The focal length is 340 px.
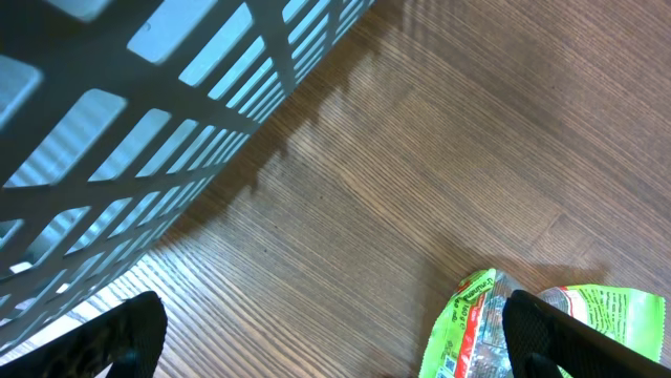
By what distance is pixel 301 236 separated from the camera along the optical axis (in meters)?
0.287

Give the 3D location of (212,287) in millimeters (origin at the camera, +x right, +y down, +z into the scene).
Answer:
(-106, 83, 289)

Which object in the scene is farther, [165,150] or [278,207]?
[278,207]

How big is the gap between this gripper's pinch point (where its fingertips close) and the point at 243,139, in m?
0.165

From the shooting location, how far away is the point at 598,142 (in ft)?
0.931

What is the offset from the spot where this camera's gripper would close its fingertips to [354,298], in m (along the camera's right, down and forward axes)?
(0.016, 0.058, 0.193)

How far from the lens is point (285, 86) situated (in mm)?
220

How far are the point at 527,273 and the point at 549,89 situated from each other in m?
0.156

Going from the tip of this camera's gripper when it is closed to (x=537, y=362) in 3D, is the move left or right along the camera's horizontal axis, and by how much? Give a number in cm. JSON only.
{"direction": "right", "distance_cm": 5.0}

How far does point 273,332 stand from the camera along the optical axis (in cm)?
29.0

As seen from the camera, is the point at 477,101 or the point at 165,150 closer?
the point at 165,150

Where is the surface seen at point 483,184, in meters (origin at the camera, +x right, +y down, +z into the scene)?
(0.124, -0.005, 0.285)

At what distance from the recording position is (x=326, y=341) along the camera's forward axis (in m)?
0.290

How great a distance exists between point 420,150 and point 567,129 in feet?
0.411

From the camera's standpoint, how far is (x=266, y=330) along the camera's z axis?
29.0cm

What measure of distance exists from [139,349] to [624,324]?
13.19 inches

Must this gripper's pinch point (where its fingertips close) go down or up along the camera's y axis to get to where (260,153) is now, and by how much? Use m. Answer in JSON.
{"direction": "up", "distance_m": 0.064}

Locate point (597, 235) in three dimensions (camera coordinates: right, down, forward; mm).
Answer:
(221, 39, 286)

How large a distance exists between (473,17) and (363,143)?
139 millimetres

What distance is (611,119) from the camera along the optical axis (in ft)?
0.929

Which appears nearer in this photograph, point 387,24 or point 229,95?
point 229,95

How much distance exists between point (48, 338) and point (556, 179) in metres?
0.455

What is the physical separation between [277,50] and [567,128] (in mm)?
258

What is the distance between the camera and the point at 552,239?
0.940 ft

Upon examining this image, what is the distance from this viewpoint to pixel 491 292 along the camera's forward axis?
0.829ft
